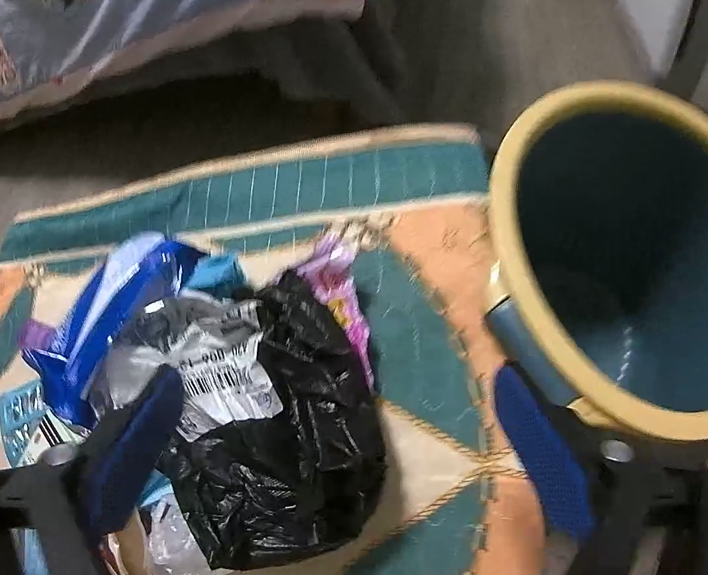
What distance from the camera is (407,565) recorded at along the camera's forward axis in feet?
0.59

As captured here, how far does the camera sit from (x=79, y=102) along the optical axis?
1.974 feet

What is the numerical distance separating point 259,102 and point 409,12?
1.349 feet

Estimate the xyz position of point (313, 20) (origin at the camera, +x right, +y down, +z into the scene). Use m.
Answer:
(-0.044, -0.305, 0.392)

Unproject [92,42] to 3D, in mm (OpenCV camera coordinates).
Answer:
(-382, -352, 422)

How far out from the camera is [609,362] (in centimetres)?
38.3

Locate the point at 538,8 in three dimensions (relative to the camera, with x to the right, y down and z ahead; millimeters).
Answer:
(439, -635, 710)

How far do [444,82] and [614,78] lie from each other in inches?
13.85

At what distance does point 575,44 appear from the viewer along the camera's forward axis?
2.109ft

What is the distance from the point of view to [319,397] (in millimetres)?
162

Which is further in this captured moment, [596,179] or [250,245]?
[596,179]

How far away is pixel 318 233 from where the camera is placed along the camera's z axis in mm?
271

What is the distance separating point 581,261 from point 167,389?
449 mm

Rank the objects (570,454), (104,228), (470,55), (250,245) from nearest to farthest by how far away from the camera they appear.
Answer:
(570,454) < (250,245) < (104,228) < (470,55)

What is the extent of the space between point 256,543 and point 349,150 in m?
0.26

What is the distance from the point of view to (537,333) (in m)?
0.19

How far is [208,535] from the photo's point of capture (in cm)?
14.8

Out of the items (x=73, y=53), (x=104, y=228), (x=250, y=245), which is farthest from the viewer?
(x=73, y=53)

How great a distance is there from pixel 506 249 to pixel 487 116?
479 mm

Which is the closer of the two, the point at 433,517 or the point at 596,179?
the point at 433,517

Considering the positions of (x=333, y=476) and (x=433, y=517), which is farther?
(x=433, y=517)

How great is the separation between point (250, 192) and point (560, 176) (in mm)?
257

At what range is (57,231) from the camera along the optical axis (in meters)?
0.32
